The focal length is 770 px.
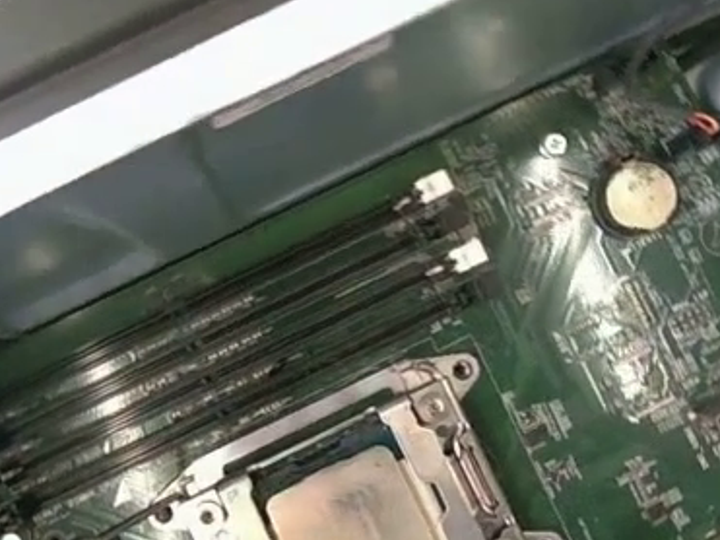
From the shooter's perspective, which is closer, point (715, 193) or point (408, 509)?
point (408, 509)

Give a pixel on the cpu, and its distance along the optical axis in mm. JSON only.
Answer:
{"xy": [358, 509], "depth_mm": 210}

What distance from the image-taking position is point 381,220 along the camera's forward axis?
0.720 ft

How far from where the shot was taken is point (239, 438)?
215 millimetres

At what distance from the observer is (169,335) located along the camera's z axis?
215 millimetres

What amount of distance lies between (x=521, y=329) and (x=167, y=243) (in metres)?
0.10

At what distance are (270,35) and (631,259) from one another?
179 millimetres

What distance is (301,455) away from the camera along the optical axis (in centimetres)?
21.4

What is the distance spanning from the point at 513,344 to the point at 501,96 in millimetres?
70

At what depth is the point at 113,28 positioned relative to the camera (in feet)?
0.23

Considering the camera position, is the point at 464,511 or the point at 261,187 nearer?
the point at 261,187

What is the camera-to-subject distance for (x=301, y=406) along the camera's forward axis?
21.7cm

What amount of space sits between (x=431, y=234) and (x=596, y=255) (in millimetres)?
51

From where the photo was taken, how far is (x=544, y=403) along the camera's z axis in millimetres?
224

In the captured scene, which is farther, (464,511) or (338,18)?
(464,511)

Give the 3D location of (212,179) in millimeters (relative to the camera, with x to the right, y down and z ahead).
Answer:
(-30, -18, 156)

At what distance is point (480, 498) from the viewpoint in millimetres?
215

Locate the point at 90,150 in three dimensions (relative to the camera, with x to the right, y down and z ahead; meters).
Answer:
(-0.025, -0.011, 0.071)
